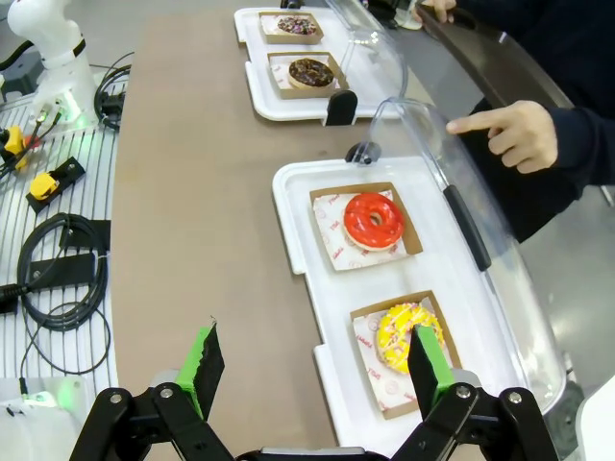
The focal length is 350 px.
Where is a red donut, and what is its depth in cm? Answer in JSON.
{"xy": [372, 218], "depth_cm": 50.9}
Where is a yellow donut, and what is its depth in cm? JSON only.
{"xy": [394, 331], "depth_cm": 42.3}
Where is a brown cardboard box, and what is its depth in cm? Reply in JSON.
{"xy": [274, 38], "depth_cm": 71.2}
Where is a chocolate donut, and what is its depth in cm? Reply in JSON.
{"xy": [308, 72], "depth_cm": 64.7}
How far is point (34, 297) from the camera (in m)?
0.512
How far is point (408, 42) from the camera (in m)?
2.609
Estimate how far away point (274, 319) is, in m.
0.441
